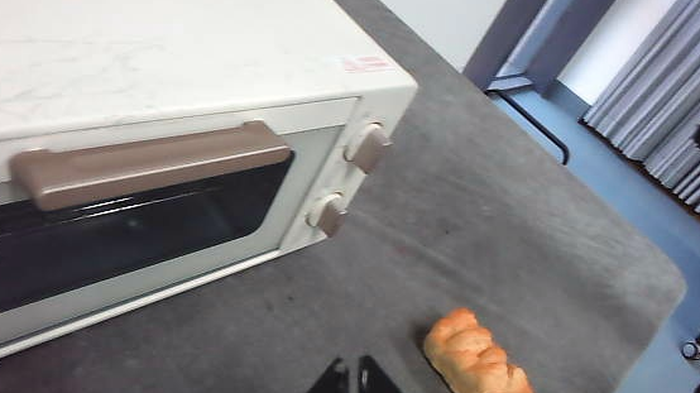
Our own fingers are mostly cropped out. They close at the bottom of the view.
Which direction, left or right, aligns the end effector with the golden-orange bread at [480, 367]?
Right
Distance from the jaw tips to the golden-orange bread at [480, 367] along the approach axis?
31.5 centimeters
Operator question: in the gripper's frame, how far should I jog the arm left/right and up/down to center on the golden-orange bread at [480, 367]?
Right 10.6 centimeters, down 20.4 centimeters
